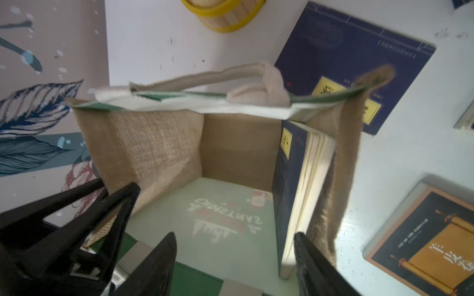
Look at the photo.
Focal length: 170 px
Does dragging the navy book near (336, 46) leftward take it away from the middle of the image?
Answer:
No
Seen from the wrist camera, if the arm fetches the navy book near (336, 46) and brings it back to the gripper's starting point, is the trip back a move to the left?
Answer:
Yes
